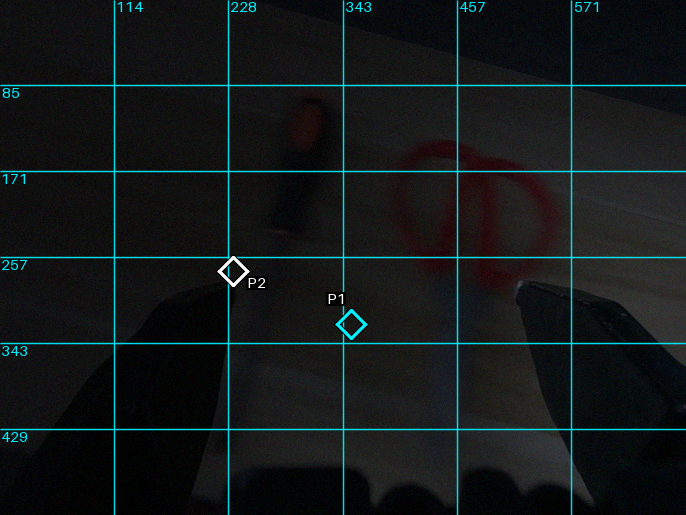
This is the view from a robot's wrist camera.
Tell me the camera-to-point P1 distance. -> Approximately 19.1 cm.
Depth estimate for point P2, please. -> Approximately 19.6 cm.
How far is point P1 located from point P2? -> Approximately 6.0 cm.
